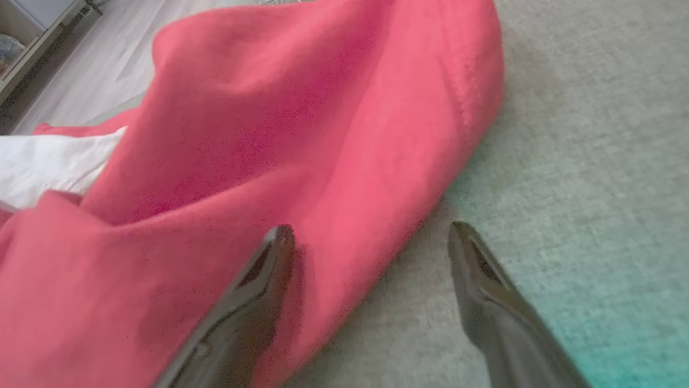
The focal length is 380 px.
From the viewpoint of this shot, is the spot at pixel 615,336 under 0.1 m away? Yep.
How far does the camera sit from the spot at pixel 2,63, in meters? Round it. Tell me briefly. The depth of the spot at pixel 2,63 is 2.05 m.
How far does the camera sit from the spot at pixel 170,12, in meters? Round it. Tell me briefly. The camera sees the spot at pixel 170,12 at a depth of 1.85 m.
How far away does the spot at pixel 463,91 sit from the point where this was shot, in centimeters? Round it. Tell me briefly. The distance from the camera to the spot at pixel 463,91 is 10 cm.
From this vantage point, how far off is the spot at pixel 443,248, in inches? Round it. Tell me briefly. The z-distance from the camera to the spot at pixel 443,248 is 4 in.
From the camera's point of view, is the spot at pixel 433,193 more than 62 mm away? Yep.
